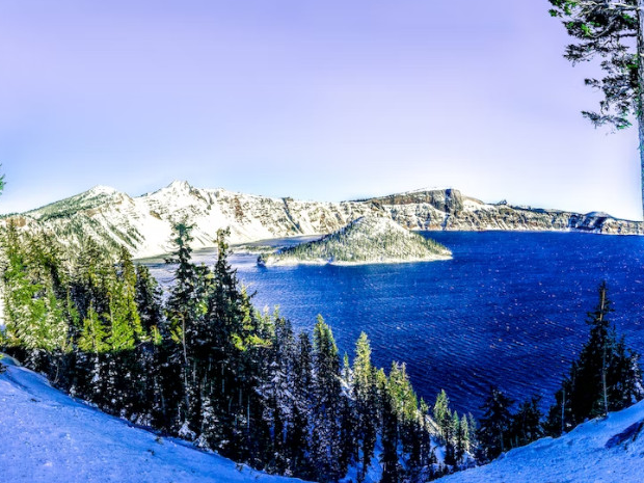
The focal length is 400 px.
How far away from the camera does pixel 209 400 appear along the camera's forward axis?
2570 centimetres

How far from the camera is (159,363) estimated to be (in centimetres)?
3602

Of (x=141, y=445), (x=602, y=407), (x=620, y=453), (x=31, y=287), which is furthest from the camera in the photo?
(x=31, y=287)

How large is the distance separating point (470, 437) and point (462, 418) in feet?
20.1

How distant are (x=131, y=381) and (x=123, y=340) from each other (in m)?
4.09

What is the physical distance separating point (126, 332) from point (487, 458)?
37.6m

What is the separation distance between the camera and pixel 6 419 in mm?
9752

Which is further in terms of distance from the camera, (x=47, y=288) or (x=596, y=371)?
(x=47, y=288)

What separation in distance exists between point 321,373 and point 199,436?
30235 millimetres

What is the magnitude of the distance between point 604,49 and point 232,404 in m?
29.6

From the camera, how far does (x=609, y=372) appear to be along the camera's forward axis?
2809 cm

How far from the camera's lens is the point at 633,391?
29.0 m

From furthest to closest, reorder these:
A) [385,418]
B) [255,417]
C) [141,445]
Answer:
1. [385,418]
2. [255,417]
3. [141,445]

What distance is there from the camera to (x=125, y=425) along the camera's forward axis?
15.4 meters

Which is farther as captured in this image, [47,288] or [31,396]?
[47,288]

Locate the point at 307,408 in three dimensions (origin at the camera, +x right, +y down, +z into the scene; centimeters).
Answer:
(-179, 2010, 4738)

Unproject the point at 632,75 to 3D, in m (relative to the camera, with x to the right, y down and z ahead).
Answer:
(8.75, -4.71, 11.77)

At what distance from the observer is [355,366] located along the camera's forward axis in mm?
59853

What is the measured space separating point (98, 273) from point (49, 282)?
7.54 meters

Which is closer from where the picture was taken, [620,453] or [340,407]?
[620,453]

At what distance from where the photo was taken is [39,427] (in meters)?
9.98

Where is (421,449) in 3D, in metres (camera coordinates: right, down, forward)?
(13.37, 28.30, 54.55)

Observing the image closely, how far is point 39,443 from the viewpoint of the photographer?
900 cm
